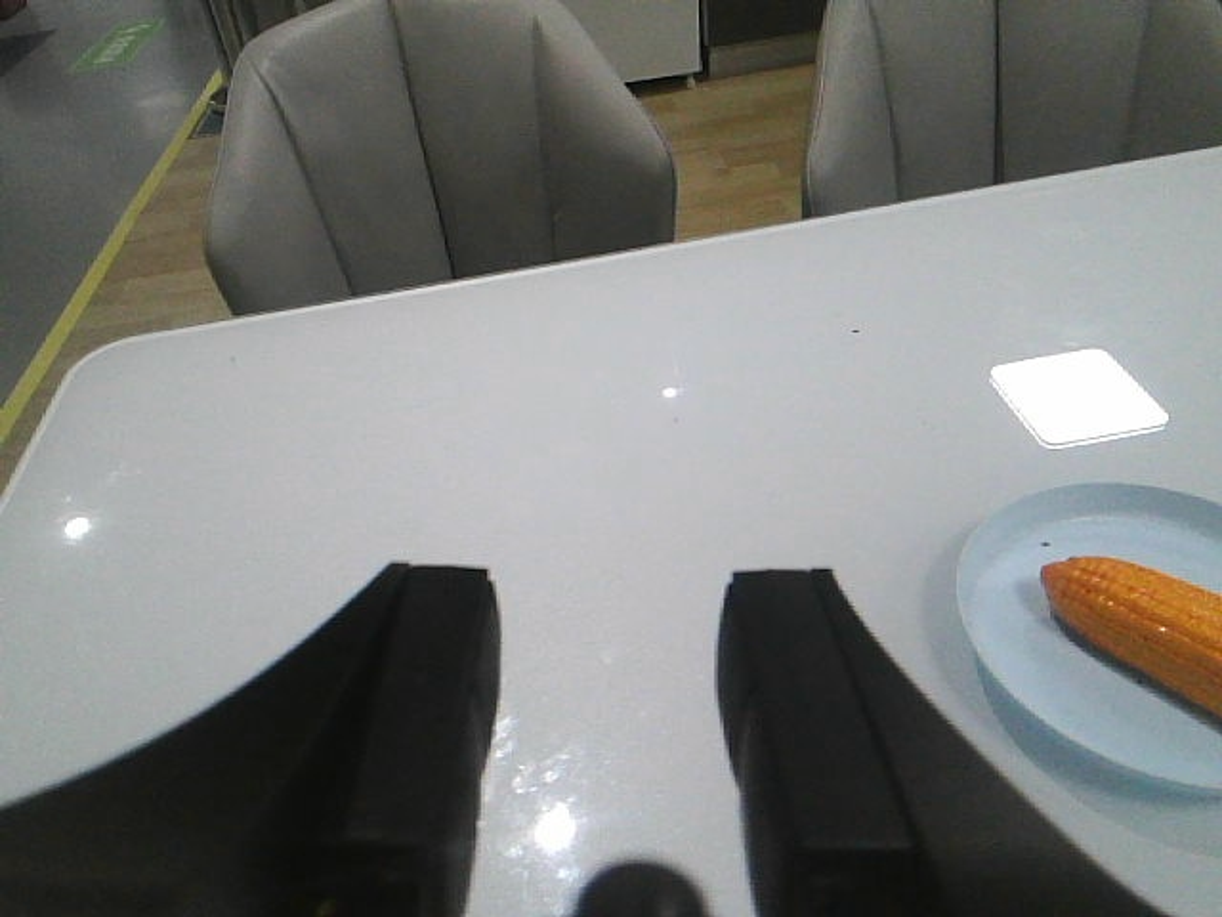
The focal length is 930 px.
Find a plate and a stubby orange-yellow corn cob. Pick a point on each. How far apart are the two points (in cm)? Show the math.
Plate: at (1083, 698), depth: about 44.3 cm
Stubby orange-yellow corn cob: at (1135, 612), depth: about 43.7 cm
Offset across the image: about 4.6 cm
Depth offset = 44.3 - 43.7 = 0.6 cm
Distance = sqrt(offset across the image^2 + depth offset^2) = sqrt(4.6^2 + 0.6^2) = 4.6 cm
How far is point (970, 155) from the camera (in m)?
1.017
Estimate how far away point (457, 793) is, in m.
0.080
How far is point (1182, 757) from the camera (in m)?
0.415
